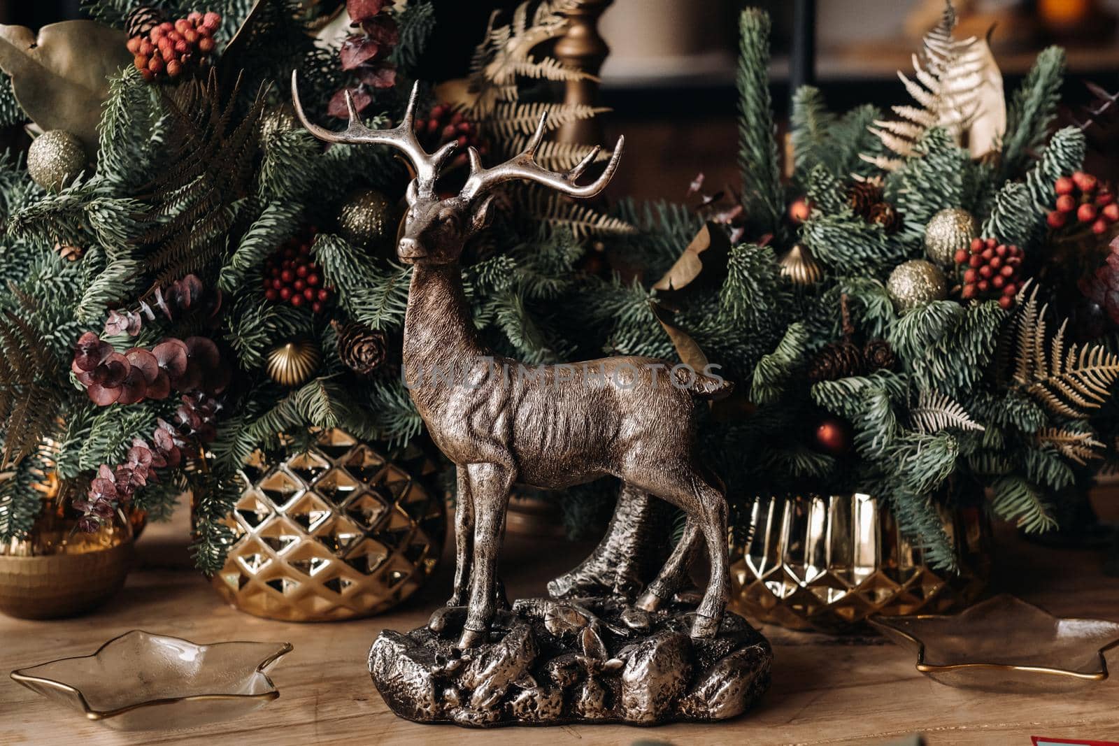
1. what depth is the gold metal planter at <850, 564> at
(1) 98.7cm
(2) 200.9cm
(3) 408.9cm
(4) 832.5cm
(1)
2. In this picture, how far from the camera is the glass star-shaped dish at <159, 682>?
(1) 91.4cm
(2) 64.0cm
(3) 130.5cm
(1)
3. How far back from the lens is the rocky figurine base at <571, 668>?
(1) 87.1cm
(2) 178.6cm
(1)
